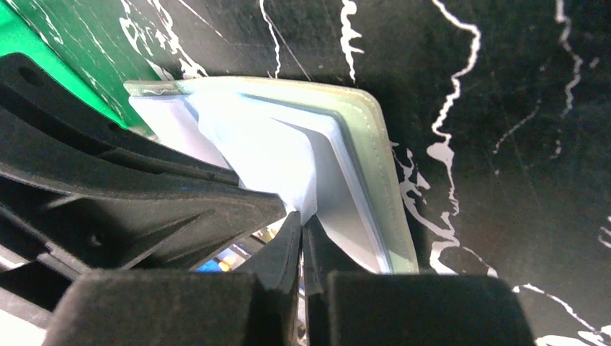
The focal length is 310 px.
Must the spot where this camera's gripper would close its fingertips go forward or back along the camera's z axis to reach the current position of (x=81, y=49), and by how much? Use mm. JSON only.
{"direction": "forward", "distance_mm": 68}

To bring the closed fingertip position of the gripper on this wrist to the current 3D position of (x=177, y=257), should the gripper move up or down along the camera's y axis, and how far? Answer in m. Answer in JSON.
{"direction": "down", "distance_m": 0.022}

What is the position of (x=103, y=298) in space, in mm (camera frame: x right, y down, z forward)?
(-20, 12, 31)

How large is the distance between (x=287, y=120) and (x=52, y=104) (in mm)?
88

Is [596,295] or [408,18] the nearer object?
[408,18]

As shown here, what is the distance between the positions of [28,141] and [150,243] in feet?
0.19

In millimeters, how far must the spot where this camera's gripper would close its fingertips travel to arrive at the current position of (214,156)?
57

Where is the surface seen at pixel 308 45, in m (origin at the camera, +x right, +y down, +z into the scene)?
(0.001, -0.035, 0.083)

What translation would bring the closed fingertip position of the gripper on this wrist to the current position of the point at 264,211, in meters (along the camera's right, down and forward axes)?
(-0.012, -0.001, 0.000)

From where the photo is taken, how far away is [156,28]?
0.13 m

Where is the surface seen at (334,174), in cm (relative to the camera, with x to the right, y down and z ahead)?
(1.0, -0.1, 10.5)

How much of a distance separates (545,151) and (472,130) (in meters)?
0.01

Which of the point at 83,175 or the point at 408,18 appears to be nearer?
the point at 408,18

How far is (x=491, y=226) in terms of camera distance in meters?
0.09

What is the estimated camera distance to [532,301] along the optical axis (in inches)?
4.12

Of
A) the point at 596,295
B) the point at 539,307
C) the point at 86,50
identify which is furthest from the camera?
the point at 86,50

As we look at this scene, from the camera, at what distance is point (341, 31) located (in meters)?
0.07

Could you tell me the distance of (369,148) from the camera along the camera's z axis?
90 millimetres

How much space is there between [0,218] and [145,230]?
0.152ft

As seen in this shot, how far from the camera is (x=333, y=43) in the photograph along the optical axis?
78mm

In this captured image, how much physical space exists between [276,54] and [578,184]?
0.08 meters

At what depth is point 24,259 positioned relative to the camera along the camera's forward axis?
0.327 feet

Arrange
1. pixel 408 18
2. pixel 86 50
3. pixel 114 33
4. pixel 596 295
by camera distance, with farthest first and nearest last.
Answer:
pixel 86 50 > pixel 114 33 > pixel 596 295 > pixel 408 18

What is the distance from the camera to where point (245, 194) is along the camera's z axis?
0.14 m

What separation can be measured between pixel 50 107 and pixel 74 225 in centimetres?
4.3

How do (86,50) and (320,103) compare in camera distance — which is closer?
(320,103)

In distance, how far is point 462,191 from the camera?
0.287 ft
